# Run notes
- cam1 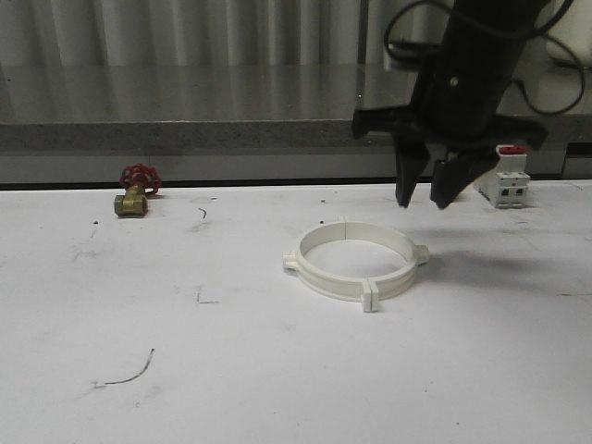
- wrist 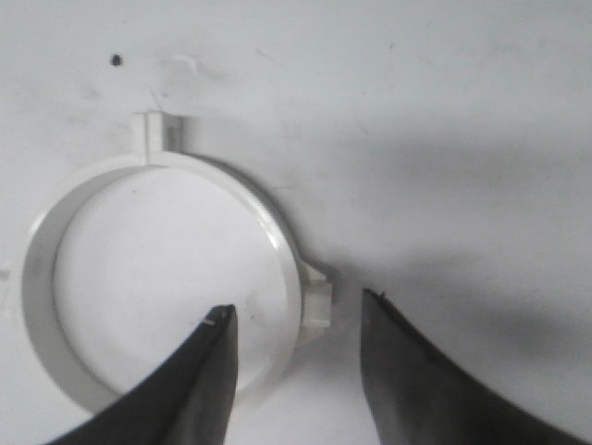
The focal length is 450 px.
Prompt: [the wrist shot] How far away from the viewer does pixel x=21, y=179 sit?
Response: Approximately 20.3 cm

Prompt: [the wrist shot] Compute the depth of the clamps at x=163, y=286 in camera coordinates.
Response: Approximately 20.1 cm

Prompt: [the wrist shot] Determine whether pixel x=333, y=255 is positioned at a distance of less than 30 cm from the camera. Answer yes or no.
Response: Yes

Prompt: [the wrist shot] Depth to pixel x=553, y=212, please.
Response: Approximately 18.3 cm

